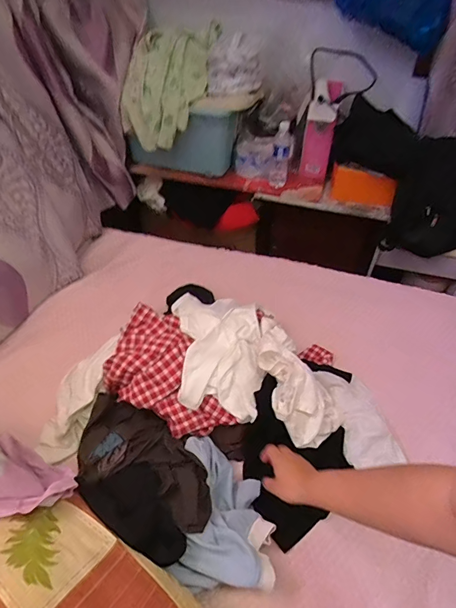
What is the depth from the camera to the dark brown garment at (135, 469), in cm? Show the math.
Edges: (83, 432), (204, 529)
Physical size parallel to the image plane: about 28.7 cm
Size in the image = sqrt((204 - 83)^2 + (529 - 432)^2) = 155 px
Focal length: about 390 px
Distance = focal length * physical size / size in the image = 390 * 28.7 / 155 = 72.2 cm
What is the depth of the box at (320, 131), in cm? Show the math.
Edges: (328, 80), (309, 180)
Physical size parallel to the image plane: about 38.3 cm
Size in the image = sqrt((328 - 309)^2 + (180 - 80)^2) = 102 px
Distance = focal length * physical size / size in the image = 390 * 38.3 / 102 = 146.4 cm
